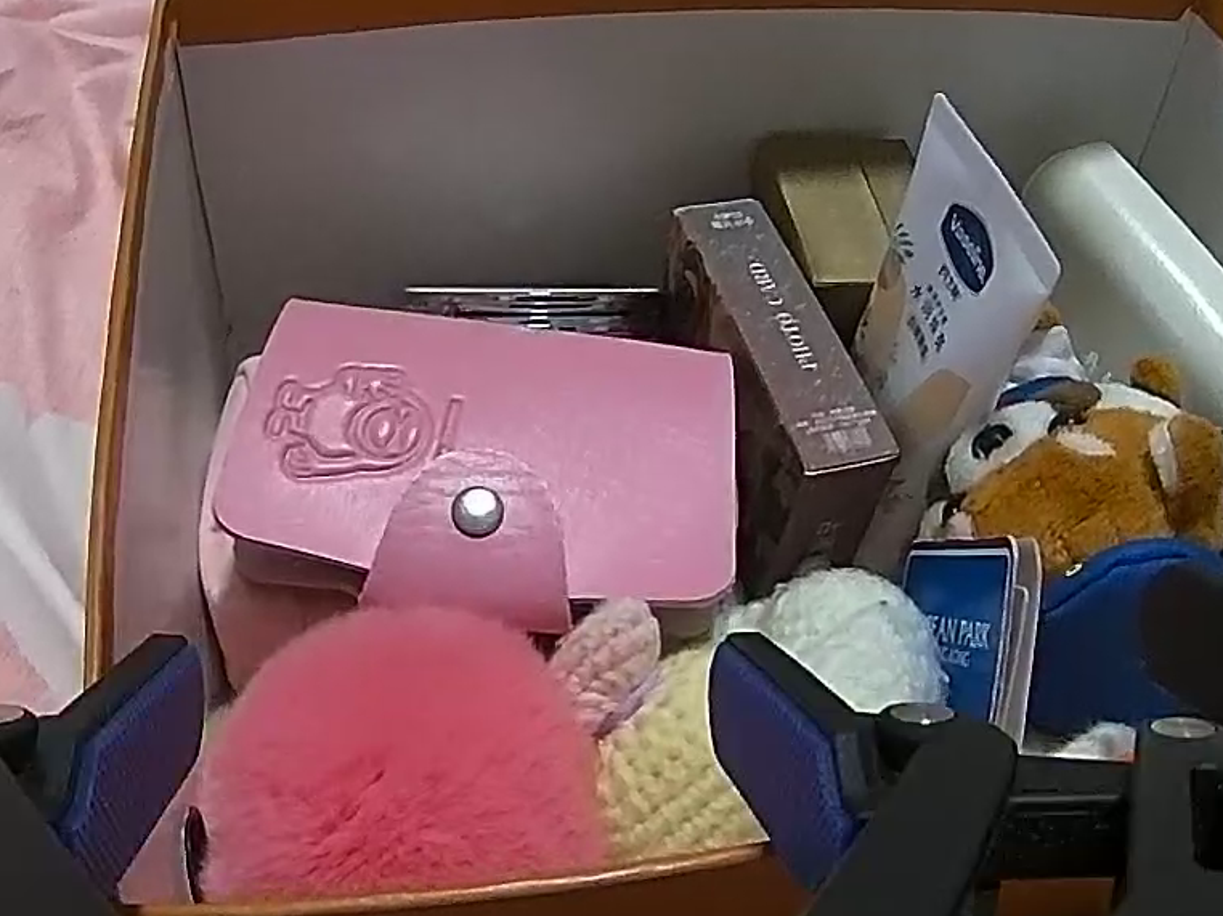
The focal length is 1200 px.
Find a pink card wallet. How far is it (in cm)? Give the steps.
Pixel: (475, 456)
Endpoints: (230, 439), (735, 504)
Apparent size = √((735 − 230)² + (504 − 439)²) = 509 px
Actual size ≈ 10.1 cm
Depth = focal length × actual size / apparent size = 1200 × 10.1 / 509 = 23.8 cm
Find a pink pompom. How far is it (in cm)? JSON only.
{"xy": [403, 753], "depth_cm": 17.8}
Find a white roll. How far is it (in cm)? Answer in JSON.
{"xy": [1214, 336], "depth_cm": 26.4}
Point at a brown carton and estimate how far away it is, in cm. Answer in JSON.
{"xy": [780, 336], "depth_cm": 26.9}
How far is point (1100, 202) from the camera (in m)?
0.300
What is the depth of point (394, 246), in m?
0.331
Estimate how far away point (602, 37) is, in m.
0.293
